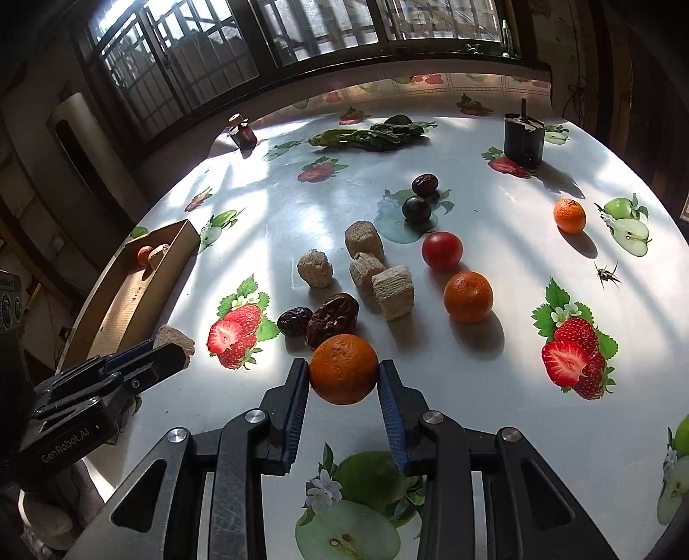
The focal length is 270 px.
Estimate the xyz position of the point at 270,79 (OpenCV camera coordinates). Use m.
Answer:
(-0.373, -1.156, 1.014)

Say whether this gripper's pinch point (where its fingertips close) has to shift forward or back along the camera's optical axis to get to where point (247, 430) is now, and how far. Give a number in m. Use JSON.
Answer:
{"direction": "back", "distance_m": 0.062}

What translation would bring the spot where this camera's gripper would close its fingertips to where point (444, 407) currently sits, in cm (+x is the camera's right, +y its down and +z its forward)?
(5.9, 2.7, 0.6)

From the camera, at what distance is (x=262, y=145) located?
541 millimetres

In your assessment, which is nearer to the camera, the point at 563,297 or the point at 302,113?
the point at 563,297

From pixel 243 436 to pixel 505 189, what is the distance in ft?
1.017

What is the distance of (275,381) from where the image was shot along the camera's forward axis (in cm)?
17.5

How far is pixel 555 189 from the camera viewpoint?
0.696 feet

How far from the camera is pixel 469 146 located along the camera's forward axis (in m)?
0.305

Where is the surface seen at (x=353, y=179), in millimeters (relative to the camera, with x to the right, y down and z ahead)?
(17, -147, 307)

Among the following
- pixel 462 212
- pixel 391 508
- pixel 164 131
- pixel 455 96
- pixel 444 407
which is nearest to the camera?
pixel 391 508

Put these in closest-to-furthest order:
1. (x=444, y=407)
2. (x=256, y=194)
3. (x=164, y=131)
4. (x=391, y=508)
(x=391, y=508), (x=444, y=407), (x=256, y=194), (x=164, y=131)

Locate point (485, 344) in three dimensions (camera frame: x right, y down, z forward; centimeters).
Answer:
(9.2, 3.0, 14.9)

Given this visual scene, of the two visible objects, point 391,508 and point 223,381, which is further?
point 223,381

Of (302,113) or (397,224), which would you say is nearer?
(397,224)

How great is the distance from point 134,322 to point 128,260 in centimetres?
24.7

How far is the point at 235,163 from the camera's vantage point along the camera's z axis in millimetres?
514

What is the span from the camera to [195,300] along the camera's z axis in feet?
0.835

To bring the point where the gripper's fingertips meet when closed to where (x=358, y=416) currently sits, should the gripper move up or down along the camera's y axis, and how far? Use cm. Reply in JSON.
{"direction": "down", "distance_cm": 3.5}

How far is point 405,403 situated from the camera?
83mm

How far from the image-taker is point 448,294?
157 mm

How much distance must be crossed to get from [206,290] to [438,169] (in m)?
0.303

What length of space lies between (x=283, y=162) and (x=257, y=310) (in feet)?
1.050

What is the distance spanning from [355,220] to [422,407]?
0.685 ft

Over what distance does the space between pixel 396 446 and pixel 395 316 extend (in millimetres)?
105

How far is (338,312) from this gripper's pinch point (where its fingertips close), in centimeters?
4.7

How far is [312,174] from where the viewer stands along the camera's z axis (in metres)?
0.348
